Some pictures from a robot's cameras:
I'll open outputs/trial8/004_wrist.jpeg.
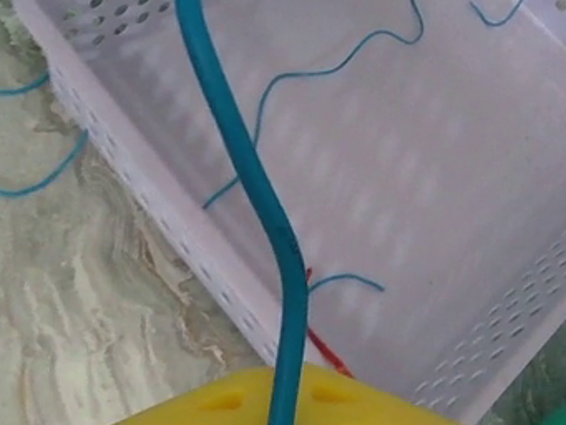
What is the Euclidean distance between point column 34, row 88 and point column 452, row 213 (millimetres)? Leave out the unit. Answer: 241
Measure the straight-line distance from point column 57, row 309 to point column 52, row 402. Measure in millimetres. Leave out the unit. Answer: 41
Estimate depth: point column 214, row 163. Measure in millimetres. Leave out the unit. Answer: 346
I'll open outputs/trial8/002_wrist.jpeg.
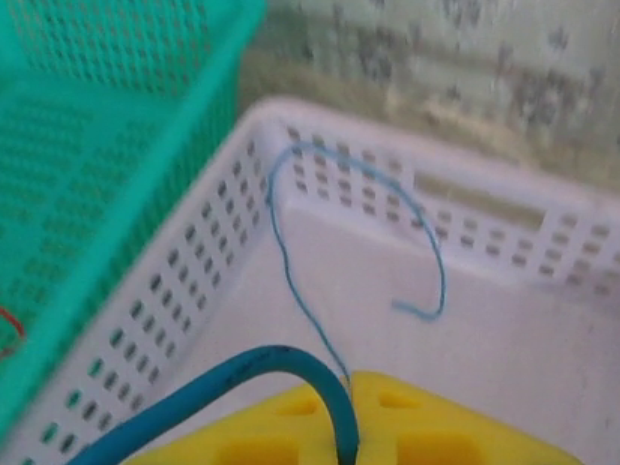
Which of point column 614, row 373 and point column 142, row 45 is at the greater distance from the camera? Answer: point column 142, row 45
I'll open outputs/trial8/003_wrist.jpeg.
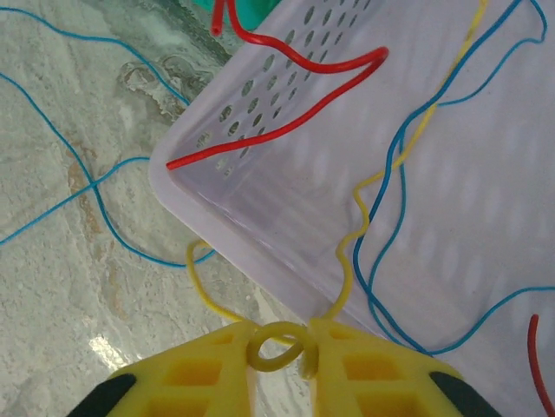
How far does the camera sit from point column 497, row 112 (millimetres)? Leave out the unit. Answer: 208
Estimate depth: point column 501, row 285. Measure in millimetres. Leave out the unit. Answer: 191
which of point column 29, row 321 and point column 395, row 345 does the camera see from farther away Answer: point column 29, row 321
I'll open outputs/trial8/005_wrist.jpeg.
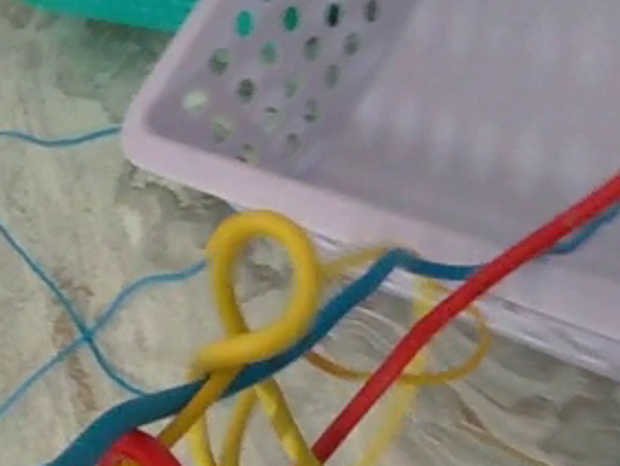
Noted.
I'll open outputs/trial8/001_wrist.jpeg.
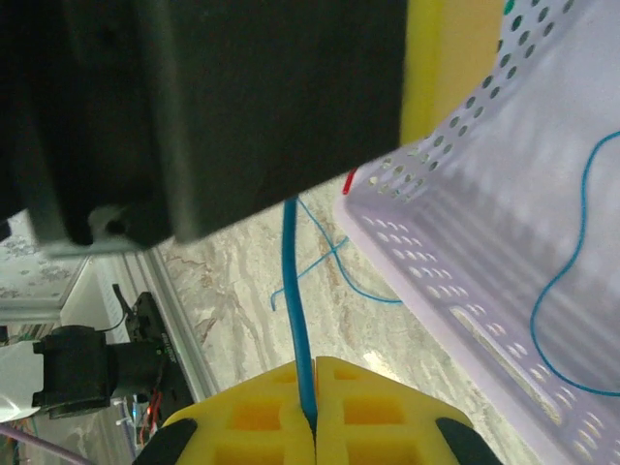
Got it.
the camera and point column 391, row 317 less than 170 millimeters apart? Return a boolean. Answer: false
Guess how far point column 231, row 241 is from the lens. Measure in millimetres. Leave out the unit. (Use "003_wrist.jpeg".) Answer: 119
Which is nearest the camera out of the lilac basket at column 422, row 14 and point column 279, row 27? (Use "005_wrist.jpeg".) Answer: point column 279, row 27
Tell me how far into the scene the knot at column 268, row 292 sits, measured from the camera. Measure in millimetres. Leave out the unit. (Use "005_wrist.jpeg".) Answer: 297
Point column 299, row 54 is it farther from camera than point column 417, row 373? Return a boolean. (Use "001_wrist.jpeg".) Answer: false
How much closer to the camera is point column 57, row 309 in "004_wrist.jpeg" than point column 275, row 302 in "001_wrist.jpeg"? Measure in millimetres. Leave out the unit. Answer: 69
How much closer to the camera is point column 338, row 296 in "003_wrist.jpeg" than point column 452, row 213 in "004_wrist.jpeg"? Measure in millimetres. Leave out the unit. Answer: 180
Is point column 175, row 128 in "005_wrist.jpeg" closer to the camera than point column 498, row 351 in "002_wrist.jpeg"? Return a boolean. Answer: true
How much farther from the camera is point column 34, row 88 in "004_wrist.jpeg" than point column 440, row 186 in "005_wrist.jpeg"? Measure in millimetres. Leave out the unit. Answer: 51
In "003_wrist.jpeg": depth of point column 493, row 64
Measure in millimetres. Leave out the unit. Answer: 213
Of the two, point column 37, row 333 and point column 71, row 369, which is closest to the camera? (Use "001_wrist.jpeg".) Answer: point column 71, row 369
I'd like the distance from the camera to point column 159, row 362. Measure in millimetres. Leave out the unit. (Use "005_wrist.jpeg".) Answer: 302
